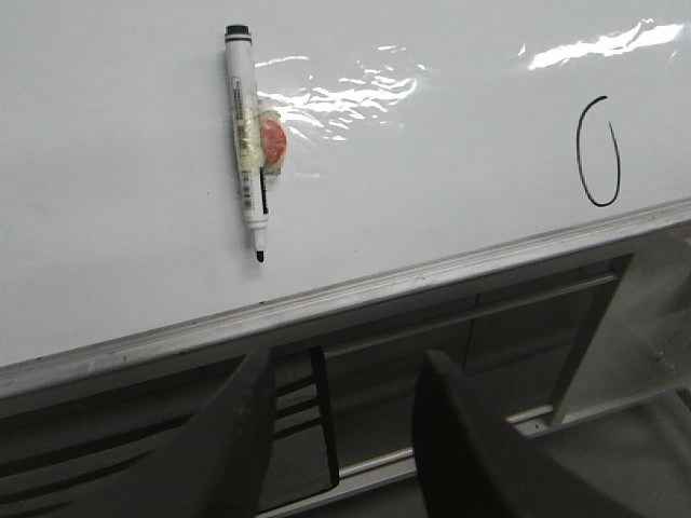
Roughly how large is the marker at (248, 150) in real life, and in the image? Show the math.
Physical size ≈ 13.5 cm
Opposite edges: (235, 24), (260, 262)
Size in the image = √((260 − 235)² + (262 − 24)²) = 239 px
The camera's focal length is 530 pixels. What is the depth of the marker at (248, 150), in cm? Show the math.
Depth = focal length × physical size / size in the image = 530 × 13.5 / 239 = 29.9 cm
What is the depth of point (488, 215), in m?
0.374
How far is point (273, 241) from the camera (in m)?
0.343
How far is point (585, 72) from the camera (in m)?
0.367
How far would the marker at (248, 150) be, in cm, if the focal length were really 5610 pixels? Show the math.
Depth = focal length × physical size / size in the image = 5610 × 13.5 / 239 = 316.9 cm
